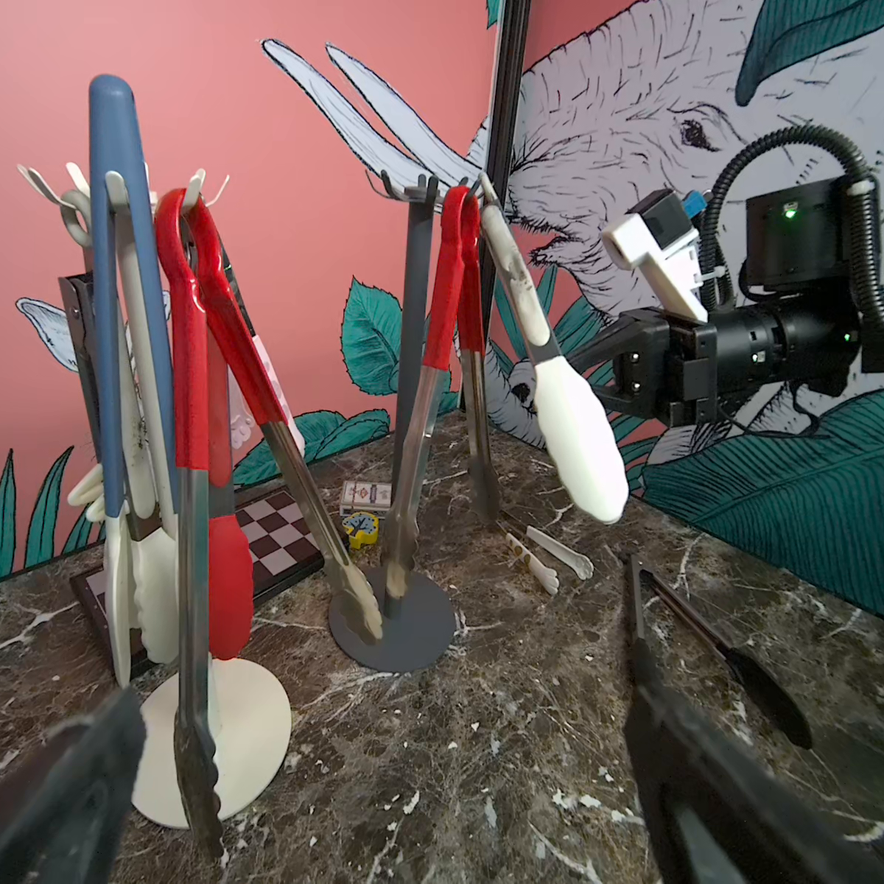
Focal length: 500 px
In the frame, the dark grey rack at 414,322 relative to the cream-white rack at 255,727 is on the right.
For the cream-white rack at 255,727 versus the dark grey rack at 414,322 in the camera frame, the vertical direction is down.
